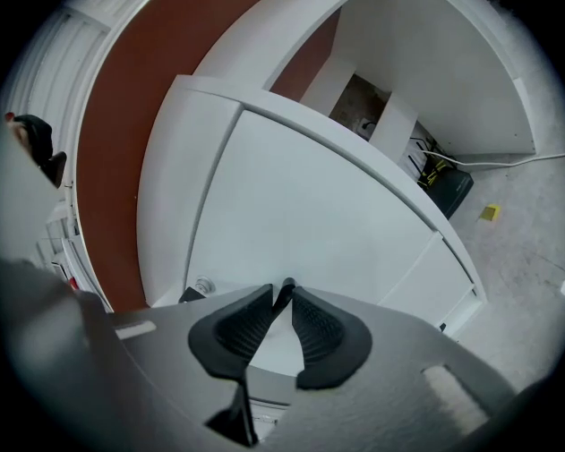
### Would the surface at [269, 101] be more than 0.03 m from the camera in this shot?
yes

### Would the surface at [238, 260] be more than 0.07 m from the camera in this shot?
yes

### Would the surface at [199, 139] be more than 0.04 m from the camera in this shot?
yes

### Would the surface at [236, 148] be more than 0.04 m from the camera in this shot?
yes

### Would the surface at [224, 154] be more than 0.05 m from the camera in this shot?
yes

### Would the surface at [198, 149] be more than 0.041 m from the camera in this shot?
yes

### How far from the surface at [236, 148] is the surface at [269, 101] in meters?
0.034 m

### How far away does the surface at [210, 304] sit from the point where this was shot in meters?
0.070 m

